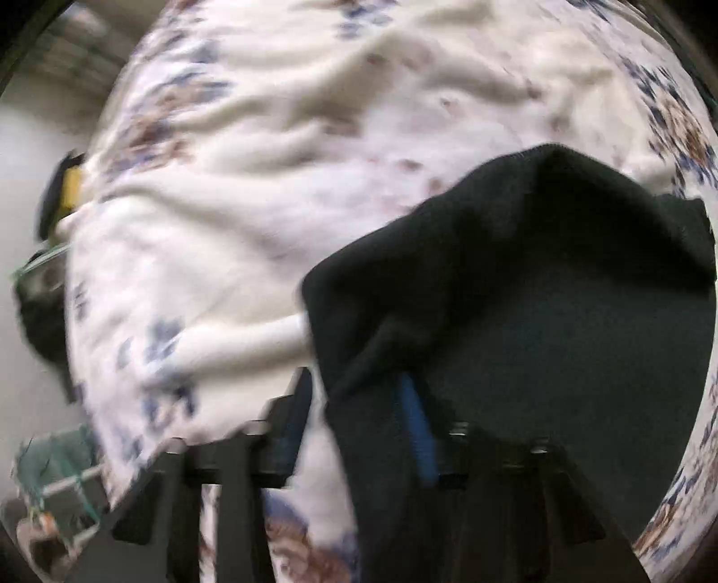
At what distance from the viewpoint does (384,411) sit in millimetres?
94

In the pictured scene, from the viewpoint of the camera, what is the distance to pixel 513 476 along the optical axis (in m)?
0.049

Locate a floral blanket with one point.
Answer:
[269,202]

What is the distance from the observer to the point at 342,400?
0.098 m

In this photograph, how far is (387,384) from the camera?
9.5 cm

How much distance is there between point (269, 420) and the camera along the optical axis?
0.076 meters

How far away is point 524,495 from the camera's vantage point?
0.140ft

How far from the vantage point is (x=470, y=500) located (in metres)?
0.047
